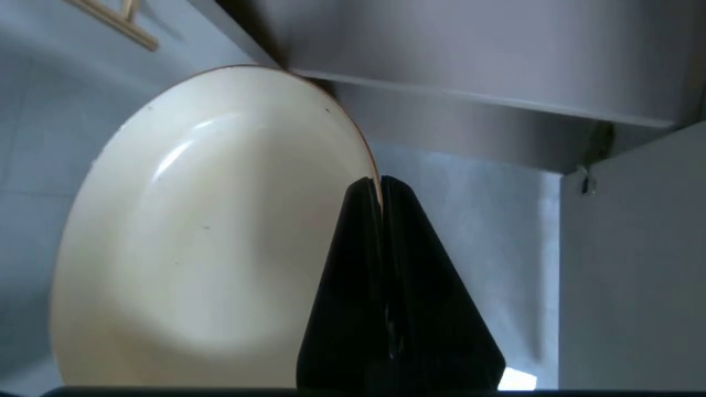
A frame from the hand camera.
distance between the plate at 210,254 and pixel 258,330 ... 45 millimeters
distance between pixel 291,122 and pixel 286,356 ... 108 millimeters
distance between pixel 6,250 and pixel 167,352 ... 594 millimeters
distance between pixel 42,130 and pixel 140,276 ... 553 millimeters
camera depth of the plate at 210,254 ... 180 millimeters
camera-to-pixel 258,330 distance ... 169 millimeters
